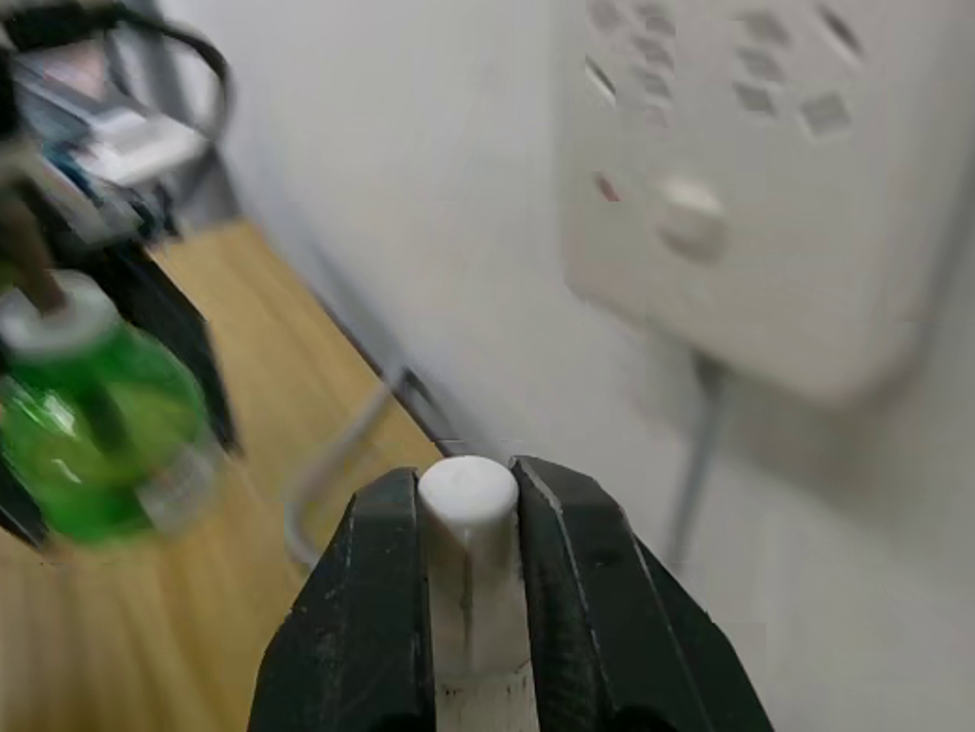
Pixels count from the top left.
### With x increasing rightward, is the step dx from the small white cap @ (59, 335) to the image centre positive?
yes

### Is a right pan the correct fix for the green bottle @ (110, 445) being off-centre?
no

